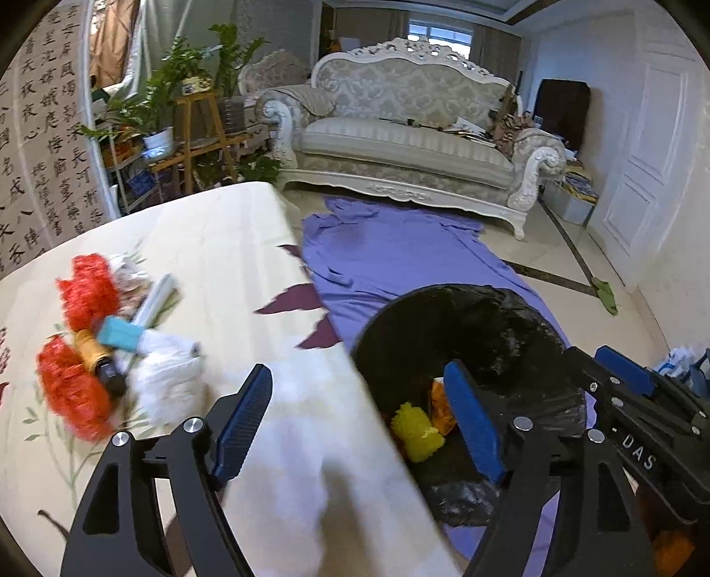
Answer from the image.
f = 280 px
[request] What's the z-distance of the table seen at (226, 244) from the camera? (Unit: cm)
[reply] 25.2 centimetres
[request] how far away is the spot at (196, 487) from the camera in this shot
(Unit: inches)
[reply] 1.8 inches
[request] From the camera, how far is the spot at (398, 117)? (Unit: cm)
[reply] 176.5 centimetres
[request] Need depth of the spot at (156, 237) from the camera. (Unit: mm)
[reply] 264 millimetres
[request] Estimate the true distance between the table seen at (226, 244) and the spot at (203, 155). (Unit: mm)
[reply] 1305 millimetres
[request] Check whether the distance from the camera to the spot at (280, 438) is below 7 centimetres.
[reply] no
